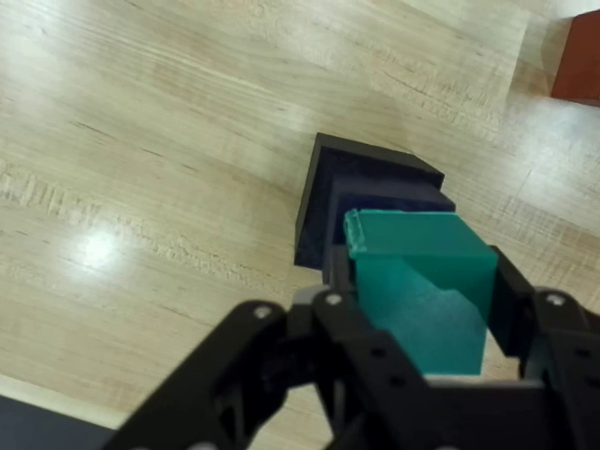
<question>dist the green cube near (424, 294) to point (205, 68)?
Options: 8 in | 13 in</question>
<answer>8 in</answer>
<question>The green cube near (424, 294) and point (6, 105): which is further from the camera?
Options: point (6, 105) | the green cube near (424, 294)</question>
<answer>point (6, 105)</answer>
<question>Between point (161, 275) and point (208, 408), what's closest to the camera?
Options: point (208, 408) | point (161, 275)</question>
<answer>point (208, 408)</answer>
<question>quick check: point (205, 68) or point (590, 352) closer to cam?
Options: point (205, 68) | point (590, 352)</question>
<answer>point (590, 352)</answer>
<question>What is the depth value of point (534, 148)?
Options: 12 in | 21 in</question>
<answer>12 in</answer>
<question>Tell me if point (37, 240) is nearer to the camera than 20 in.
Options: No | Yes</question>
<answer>Yes</answer>
